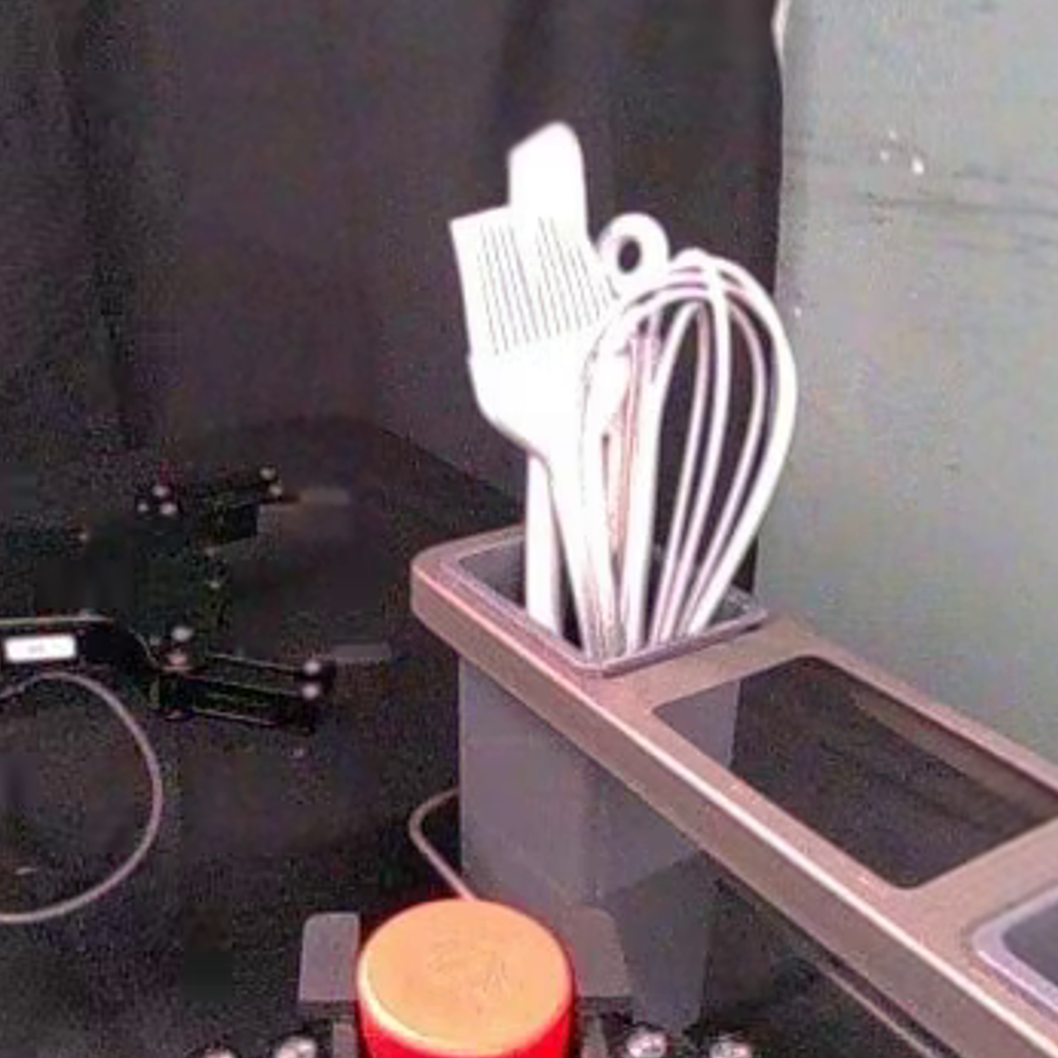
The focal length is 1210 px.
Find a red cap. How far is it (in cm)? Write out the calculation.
Location: (463, 983)
Opposite edges: (365, 1036), (570, 1036)
Size in the image = 570 - 365 = 205 px
Real size ≈ 2.4 cm
Depth = focal length × real size / size in the image = 1210 × 2.4 / 205 = 14.2 cm
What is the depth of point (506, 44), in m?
0.829
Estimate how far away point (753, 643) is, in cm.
25.9
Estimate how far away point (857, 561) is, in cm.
89.9
